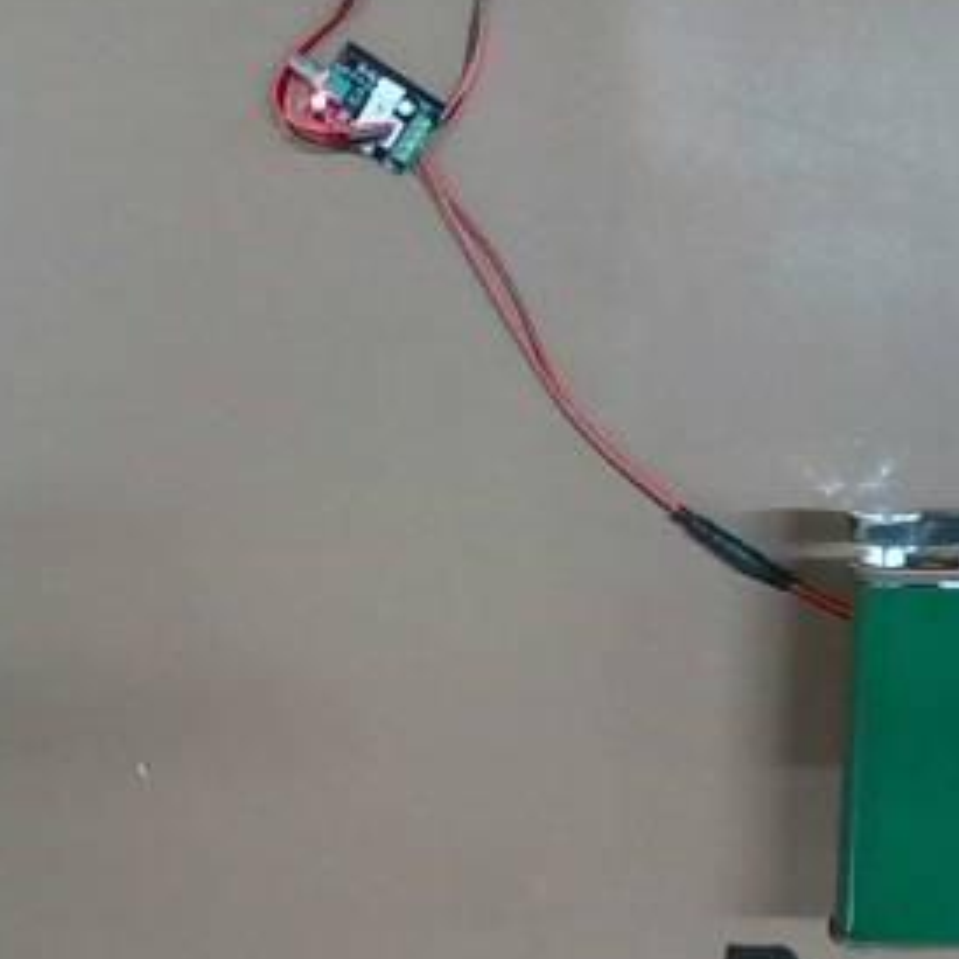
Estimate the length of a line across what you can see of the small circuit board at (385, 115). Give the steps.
True size ≈ 4.7 cm
Endpoints: (326, 78), (421, 138)
Size in the image = sqrt((421 - 326)^2 + (138 - 78)^2) = 112 px
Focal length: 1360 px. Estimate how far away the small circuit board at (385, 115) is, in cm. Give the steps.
Depth = focal length * true size / size in the image = 1360 * 4.7 / 112 = 57.1 cm
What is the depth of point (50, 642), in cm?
60.6
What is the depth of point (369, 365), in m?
0.59
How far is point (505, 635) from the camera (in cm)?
60.6
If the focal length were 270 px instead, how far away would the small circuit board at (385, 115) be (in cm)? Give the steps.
Depth = focal length * true size / size in the image = 270 * 4.7 / 112 = 11.3 cm
